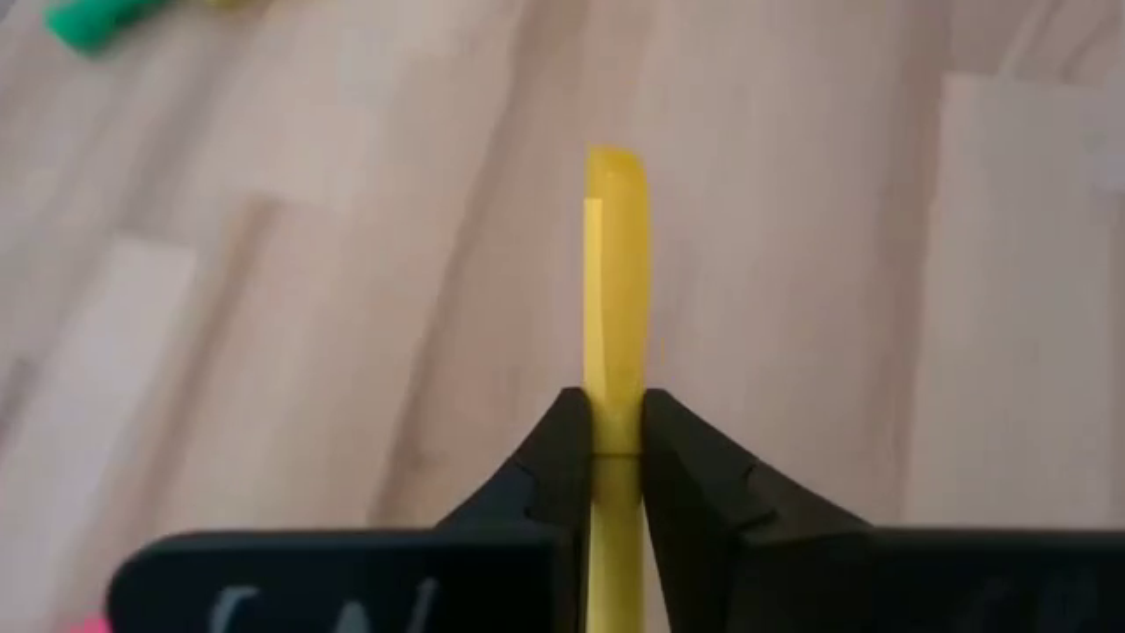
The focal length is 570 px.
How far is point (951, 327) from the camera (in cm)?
15.8
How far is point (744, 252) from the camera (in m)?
0.173
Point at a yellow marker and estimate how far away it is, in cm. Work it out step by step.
Position in the image: (614, 301)
Edge pixels: (584, 389), (644, 389)
Apparent size = 644 - 584 = 60 px
Physical size ~ 1.1 cm
Depth = focal length * physical size / apparent size = 570 * 1.1 / 60 = 10.4 cm
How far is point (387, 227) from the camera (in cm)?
19.2
